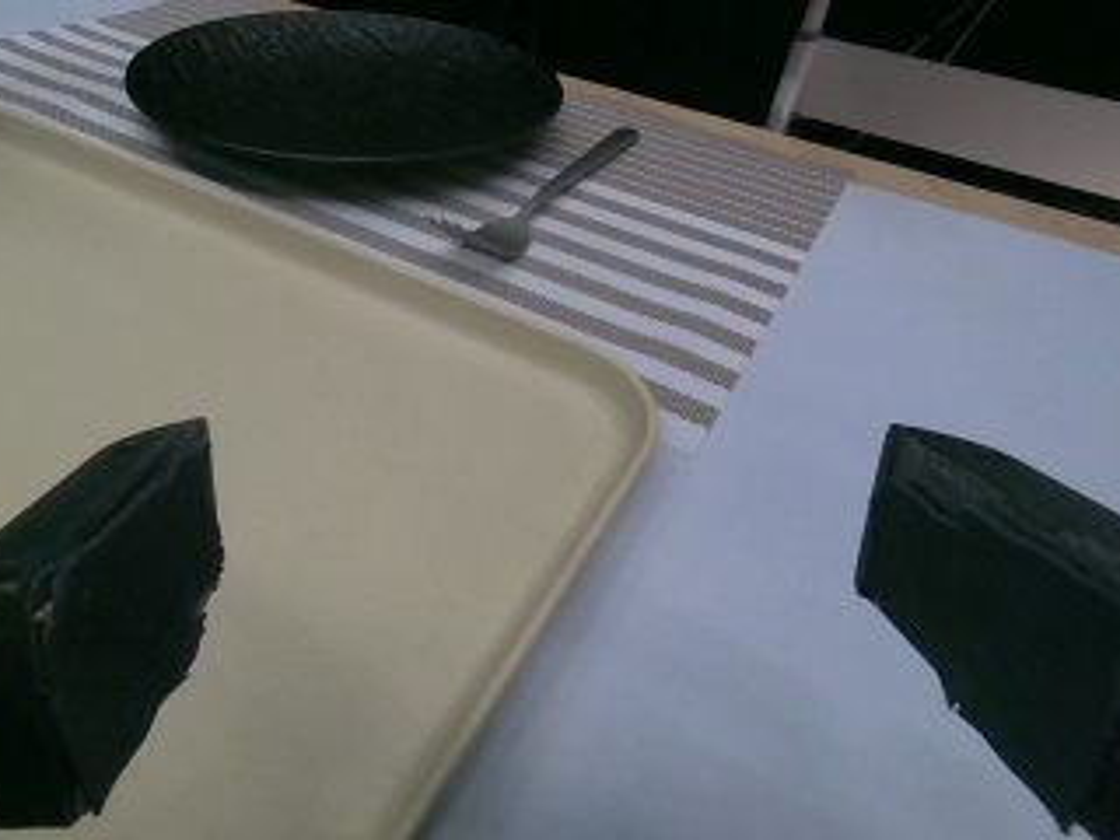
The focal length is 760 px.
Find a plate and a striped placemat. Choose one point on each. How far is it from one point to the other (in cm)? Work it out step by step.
Plate: at (285, 85), depth ≈ 38.8 cm
Striped placemat: at (659, 264), depth ≈ 30.2 cm
Offset across the image ≈ 20.1 cm
Depth offset = 38.8 − 30.2 = 8.6 cm
Distance = √(offset across the image² + depth offset²) = √(20.1² + 8.6²) = 21.9 cm
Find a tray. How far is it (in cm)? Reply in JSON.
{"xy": [5, 299], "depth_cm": 24.8}
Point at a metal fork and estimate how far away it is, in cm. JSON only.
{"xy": [502, 236], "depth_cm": 30.1}
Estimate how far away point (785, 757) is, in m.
0.16
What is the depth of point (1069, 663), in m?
0.07
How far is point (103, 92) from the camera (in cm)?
38.8
